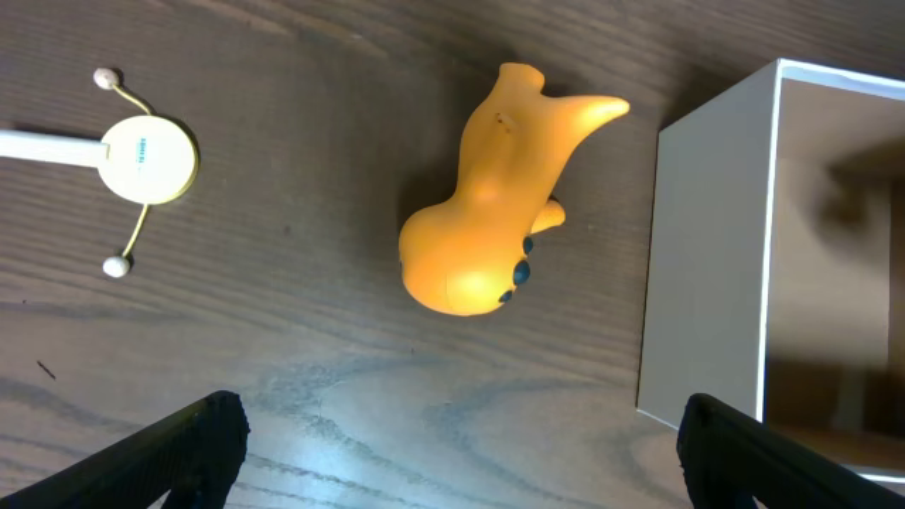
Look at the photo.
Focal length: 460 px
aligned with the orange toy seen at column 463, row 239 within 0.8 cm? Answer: no
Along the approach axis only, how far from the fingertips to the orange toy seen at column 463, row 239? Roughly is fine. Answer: 13 cm
